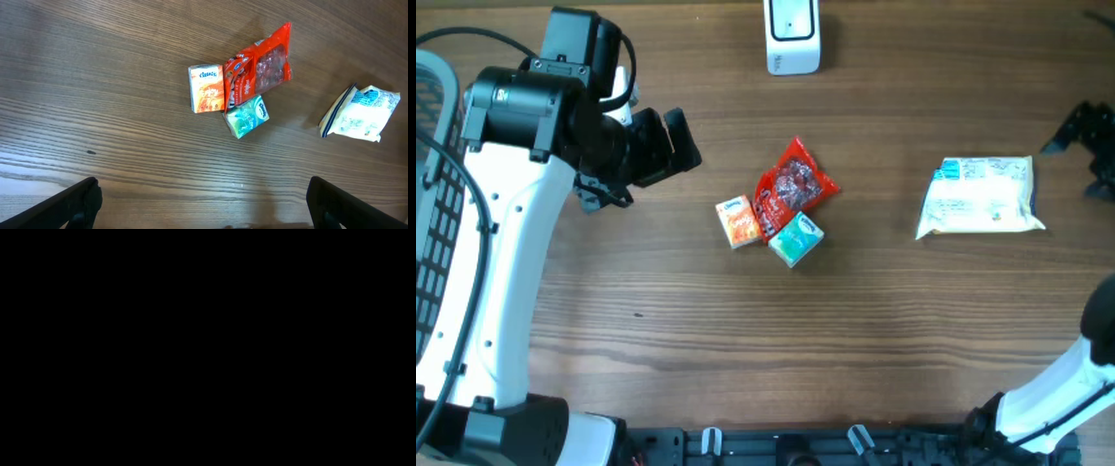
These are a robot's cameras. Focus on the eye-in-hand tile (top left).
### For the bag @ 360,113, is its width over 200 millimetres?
No.

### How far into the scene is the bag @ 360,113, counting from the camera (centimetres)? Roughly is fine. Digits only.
43

